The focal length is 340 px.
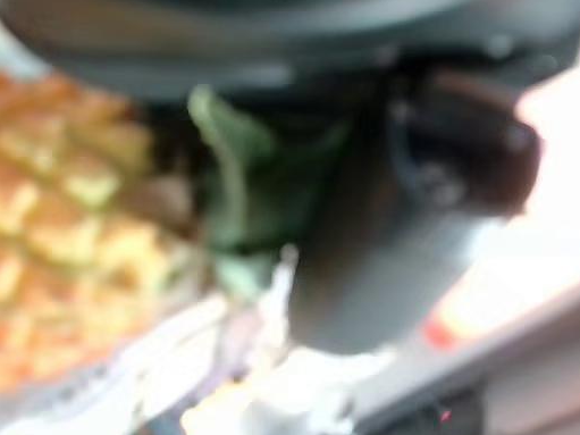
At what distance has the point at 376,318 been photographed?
72mm

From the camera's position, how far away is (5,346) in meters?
0.095

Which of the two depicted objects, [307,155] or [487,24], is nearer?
[487,24]

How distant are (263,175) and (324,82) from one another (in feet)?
0.109

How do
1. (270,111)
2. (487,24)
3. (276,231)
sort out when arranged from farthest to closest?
(276,231), (270,111), (487,24)

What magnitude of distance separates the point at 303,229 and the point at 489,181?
0.045 metres

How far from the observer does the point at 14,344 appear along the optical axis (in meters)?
0.095

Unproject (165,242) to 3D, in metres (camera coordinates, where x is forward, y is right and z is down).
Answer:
(0.090, -0.033, 0.007)

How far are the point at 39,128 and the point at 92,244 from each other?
0.098ft

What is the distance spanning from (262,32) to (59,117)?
65 millimetres

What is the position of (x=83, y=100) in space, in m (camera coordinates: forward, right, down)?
(0.089, -0.053, -0.030)

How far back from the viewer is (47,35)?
5.1 centimetres

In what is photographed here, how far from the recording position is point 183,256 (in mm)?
95

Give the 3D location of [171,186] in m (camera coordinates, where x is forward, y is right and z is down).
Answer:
(0.091, -0.031, -0.008)

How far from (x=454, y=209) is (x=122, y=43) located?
0.052 meters

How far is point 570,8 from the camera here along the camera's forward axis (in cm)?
4.6

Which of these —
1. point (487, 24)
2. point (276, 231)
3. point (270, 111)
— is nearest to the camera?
point (487, 24)

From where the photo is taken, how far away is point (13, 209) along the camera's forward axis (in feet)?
0.257

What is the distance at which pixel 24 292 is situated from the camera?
0.086 meters

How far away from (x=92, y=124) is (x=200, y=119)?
0.118 feet

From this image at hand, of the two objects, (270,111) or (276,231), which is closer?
(270,111)

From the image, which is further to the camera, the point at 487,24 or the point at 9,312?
the point at 9,312

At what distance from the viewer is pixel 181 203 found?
91mm
